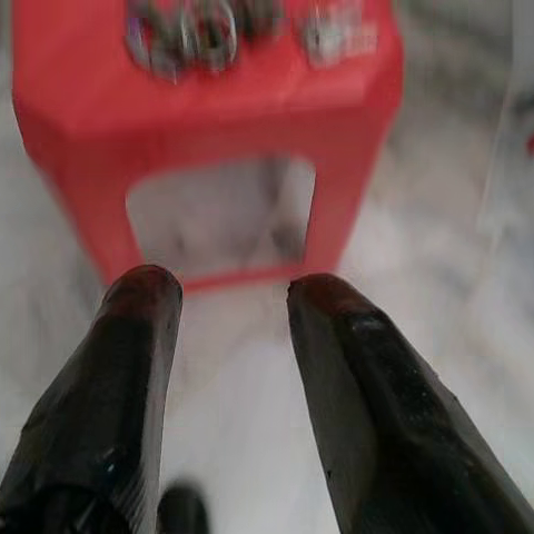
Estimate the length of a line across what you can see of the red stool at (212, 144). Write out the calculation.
Actual size ~ 25.4 cm
Opposite edges: (26, 144), (379, 144)
Size in the image = 379 - 26 = 353 px
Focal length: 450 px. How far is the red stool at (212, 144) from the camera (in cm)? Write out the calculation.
Depth = focal length * actual size / size in the image = 450 * 25.4 / 353 = 32.4 cm
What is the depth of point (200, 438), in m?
0.656
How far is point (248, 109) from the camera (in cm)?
29.6
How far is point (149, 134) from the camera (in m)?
0.299
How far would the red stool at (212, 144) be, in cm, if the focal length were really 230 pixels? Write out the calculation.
Depth = focal length * actual size / size in the image = 230 * 25.4 / 353 = 16.5 cm
